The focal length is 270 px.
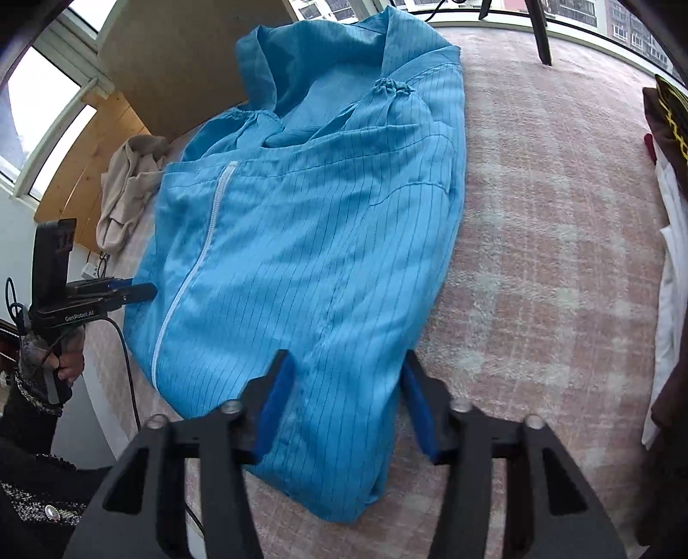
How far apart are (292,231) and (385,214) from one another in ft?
0.171

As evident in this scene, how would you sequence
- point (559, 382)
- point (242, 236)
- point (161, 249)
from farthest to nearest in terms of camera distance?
point (161, 249), point (242, 236), point (559, 382)

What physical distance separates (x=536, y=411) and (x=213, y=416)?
0.139 m

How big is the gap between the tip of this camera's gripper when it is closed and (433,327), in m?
0.048

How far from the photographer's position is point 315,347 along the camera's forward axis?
114mm

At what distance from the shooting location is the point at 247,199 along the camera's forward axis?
0.524 ft

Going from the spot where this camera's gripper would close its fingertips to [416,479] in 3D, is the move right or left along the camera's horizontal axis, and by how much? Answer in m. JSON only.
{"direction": "right", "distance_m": 0.036}

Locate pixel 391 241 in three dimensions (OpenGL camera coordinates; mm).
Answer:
(20, 20, -112)

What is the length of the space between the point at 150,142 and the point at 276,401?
2.066 ft

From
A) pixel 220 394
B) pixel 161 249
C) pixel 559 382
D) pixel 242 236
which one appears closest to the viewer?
pixel 559 382

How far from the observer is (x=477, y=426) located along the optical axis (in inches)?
2.47

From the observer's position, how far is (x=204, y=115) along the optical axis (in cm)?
41.9

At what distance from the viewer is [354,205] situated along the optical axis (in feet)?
0.430

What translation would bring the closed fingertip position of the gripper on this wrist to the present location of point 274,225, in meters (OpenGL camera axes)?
(-0.041, 0.073, -0.017)

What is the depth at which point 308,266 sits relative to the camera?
13.0 cm

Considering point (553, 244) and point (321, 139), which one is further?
point (321, 139)

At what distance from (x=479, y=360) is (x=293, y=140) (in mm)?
190

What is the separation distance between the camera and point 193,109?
40.4 centimetres

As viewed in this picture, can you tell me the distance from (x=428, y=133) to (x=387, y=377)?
4.84 inches

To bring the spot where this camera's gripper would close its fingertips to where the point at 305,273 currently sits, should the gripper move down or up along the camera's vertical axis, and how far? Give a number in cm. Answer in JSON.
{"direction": "up", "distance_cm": 4.4}

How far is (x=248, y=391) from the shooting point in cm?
8.6

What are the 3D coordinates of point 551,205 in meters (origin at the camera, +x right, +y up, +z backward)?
(0.127, 0.051, -0.121)

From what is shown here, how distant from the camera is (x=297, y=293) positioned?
4.97 inches

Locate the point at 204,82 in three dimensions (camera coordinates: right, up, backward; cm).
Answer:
(-26.7, 39.2, -33.6)

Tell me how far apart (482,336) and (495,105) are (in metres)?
0.193
